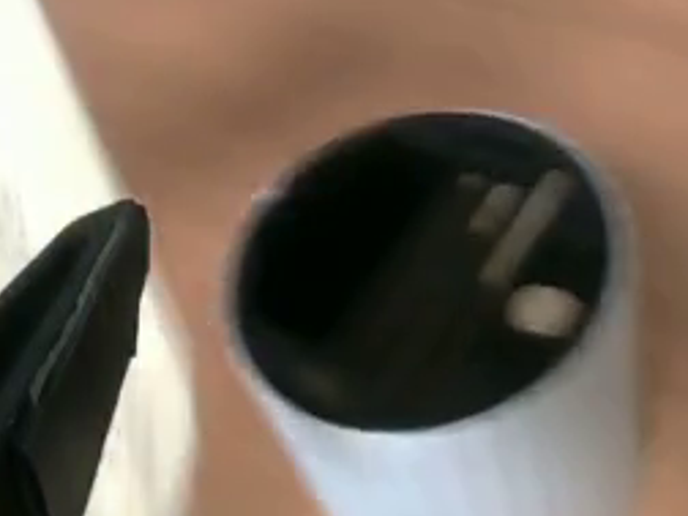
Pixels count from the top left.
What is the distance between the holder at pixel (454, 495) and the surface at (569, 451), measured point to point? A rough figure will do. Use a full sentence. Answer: The direct distance between the holder at pixel (454, 495) and the surface at (569, 451) works out to 2 in.
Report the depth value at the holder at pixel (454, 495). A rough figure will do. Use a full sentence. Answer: The holder at pixel (454, 495) is at a depth of 13 in.
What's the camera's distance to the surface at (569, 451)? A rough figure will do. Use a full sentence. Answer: The distance between the lens and the surface at (569, 451) is 13 in.
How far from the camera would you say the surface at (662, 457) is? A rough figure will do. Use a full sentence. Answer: The surface at (662, 457) has a depth from the camera of 18 in.
